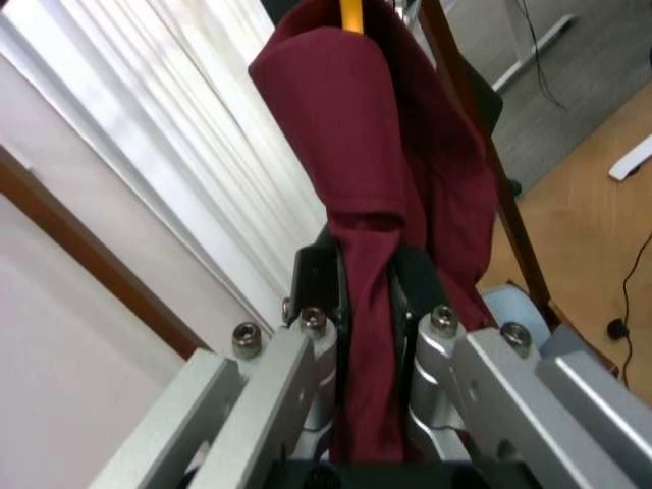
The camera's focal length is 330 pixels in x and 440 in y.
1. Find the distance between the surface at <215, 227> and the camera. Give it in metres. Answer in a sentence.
The range from the camera to the surface at <215, 227> is 1.032m.
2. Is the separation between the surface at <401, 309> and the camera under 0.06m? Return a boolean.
False
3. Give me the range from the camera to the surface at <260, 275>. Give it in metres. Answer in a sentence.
The estimated depth of the surface at <260, 275> from the camera is 1.095m.
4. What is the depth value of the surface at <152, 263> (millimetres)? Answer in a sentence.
The estimated depth of the surface at <152, 263> from the camera is 935mm.
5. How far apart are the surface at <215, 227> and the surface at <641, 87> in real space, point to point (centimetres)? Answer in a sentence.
The actual distance between the surface at <215, 227> and the surface at <641, 87> is close to 175.3cm.
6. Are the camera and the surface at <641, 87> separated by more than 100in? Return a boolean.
False
